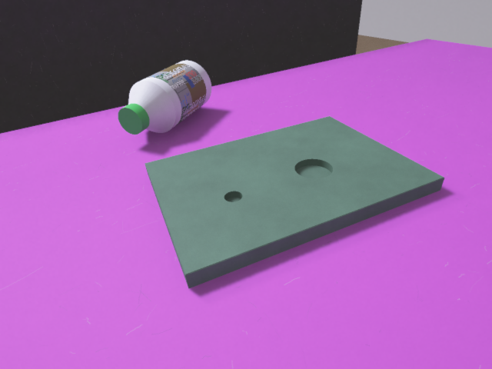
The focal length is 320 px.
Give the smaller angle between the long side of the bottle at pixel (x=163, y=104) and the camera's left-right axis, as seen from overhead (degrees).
~68°
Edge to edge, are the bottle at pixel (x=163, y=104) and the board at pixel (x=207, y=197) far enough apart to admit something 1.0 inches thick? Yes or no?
yes
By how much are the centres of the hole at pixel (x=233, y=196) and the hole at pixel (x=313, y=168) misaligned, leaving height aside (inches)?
~2.9 inches
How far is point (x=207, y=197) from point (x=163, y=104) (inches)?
~5.9 inches
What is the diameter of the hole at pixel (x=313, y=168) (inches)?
~1.2 inches
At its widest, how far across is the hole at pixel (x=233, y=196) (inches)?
~0.5 inches
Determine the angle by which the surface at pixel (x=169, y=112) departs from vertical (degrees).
~2°
